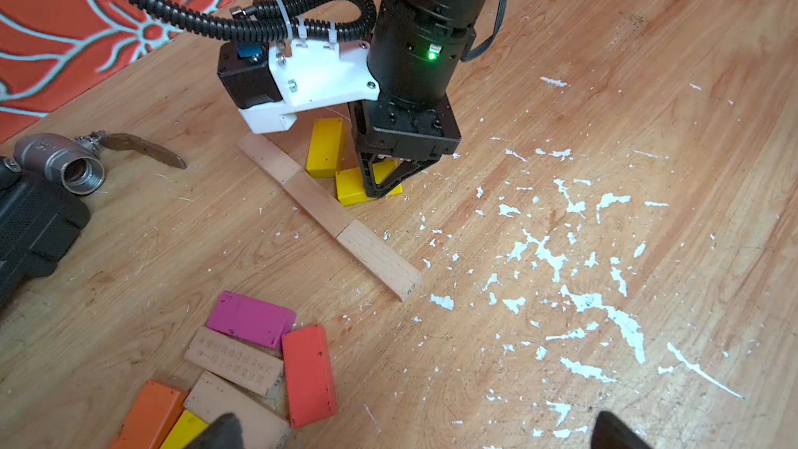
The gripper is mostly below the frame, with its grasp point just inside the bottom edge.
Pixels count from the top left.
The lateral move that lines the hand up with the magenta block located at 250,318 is 12.8 cm to the left.
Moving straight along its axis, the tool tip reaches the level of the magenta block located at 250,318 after 15.1 cm.
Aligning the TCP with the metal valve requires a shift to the left.
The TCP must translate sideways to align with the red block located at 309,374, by 7.5 cm to the left.
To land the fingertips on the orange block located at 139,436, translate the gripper 19.0 cm to the left, 13.8 cm down and 9.3 cm forward.
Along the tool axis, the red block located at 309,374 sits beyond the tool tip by 11.7 cm.
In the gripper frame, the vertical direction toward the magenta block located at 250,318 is down.
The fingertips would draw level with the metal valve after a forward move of 24.9 cm.
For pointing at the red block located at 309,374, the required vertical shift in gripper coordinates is down.
